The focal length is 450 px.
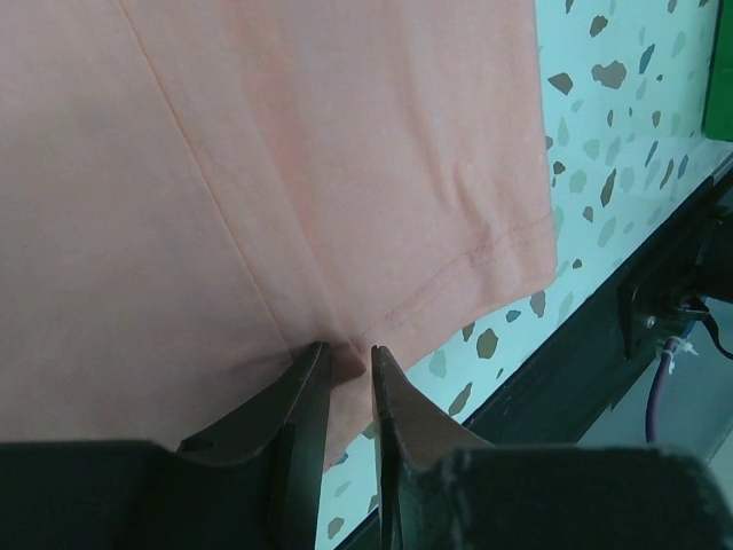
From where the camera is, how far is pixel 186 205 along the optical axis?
0.111 metres

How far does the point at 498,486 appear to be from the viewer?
0.031 meters

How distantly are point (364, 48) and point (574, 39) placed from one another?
0.363ft

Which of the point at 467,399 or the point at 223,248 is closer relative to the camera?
the point at 223,248

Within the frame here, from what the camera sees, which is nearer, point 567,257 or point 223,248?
point 223,248

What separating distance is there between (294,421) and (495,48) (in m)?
0.141

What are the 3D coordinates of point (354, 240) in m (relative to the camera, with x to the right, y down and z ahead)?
(-0.006, -0.013, 0.145)

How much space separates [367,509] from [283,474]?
15.6 centimetres

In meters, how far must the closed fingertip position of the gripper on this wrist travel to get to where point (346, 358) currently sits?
0.010

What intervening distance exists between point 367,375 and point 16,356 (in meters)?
0.104

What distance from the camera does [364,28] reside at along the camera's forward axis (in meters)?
0.124

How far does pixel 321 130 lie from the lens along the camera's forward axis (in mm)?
127

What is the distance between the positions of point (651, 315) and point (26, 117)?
1.142ft

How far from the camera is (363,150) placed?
137 mm

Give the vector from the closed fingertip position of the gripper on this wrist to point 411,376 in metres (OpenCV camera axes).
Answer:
(0.024, 0.017, 0.043)

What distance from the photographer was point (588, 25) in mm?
188

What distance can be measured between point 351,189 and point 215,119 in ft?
0.148

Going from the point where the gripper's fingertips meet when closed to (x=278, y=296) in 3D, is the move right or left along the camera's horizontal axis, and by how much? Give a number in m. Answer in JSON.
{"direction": "left", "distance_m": 0.020}

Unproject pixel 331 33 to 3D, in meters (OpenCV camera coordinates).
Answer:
(-0.011, -0.066, 0.119)

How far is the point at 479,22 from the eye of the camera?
0.147 meters

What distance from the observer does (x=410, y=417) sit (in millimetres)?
85

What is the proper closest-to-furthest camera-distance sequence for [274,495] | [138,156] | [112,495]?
[112,495]
[274,495]
[138,156]

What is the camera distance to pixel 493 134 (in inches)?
6.54

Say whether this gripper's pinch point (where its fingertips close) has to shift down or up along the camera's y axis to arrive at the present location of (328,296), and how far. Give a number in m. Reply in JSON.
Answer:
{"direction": "up", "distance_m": 0.019}

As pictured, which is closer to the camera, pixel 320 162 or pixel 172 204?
pixel 172 204

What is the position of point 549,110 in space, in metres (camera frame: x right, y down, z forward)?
(0.075, -0.072, 0.190)

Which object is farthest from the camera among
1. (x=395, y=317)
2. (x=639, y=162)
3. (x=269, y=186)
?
(x=639, y=162)
